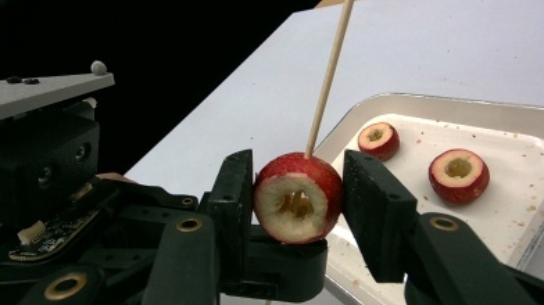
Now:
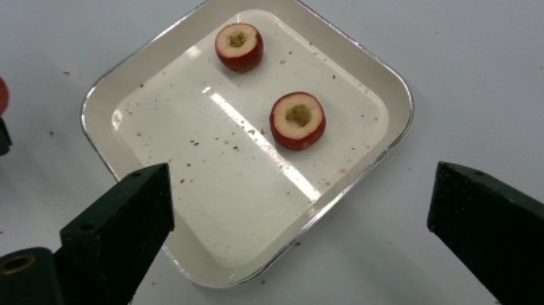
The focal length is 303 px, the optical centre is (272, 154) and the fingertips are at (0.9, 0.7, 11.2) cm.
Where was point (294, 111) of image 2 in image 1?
[451, 167]
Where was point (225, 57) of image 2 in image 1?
[370, 149]
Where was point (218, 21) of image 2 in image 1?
[354, 130]
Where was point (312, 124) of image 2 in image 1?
[475, 170]
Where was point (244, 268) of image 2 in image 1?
out of view
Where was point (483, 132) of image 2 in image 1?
out of view
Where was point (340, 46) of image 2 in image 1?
[467, 111]
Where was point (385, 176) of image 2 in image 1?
out of view
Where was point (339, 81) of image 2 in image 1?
[481, 137]
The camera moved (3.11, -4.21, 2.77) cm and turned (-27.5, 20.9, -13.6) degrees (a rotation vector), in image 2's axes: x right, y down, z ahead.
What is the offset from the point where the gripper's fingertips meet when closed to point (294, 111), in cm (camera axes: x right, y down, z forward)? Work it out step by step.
Match in image 1: (451, 167)
Lens distortion: small
Without the rotation = (451, 167) rotated by (27.5, -20.9, 13.6) degrees = (339, 49)
Disparity in y = 49 - 111 = -62 px
Pixels from centre = 49 - 154 = -105 px
Depth = (focal length * move down - pixels from centre * move ahead) / disparity = (303 * (-4.21) - (-105) * 2.77) / (-62) = (-1275.63 - (-290.85)) / (-62) = -984.78 / (-62) = 15.9 cm
Right of the camera = (x - centre x) * depth / focal length = (294 - 272) * 15.9 / 303 = 1.2 cm
Down from the camera = (y - centre y) * depth / focal length = (111 - 154) * 15.9 / 303 = -2.3 cm
From the fingertips = (right, down, depth) - fingertips = (1.2, -2.3, 15.9) - (0.9, 0.7, 11.2) = (0.3, -3.0, 4.7) cm
If I closed now, would that point be between the fingertips? no
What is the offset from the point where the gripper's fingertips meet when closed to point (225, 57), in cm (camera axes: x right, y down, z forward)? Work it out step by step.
Match in image 1: (370, 149)
Lens distortion: small
Without the rotation = (370, 149) rotated by (27.5, -20.9, 13.6) degrees = (277, 7)
Disparity in x = 277 - 225 = 52 px
Pixels from centre = 277 - 272 = 5 px
Depth = (focal length * move right - pixels from centre * move ahead) / disparity = (303 * 3.11 - 5 * 2.77) / 52 = (942.33 - 13.85) / 52 = 928.48 / 52 = 17.9 cm
Right of the camera = (x - centre x) * depth / focal length = (225 - 272) * 17.9 / 303 = -2.8 cm
Down from the camera = (y - centre y) * depth / focal length = (57 - 154) * 17.9 / 303 = -5.7 cm
From the fingertips = (right, down, depth) - fingertips = (-2.8, -5.7, 17.9) - (0.9, 0.7, 11.2) = (-3.7, -6.4, 6.7) cm
If I closed now, would that point be between the fingertips? no
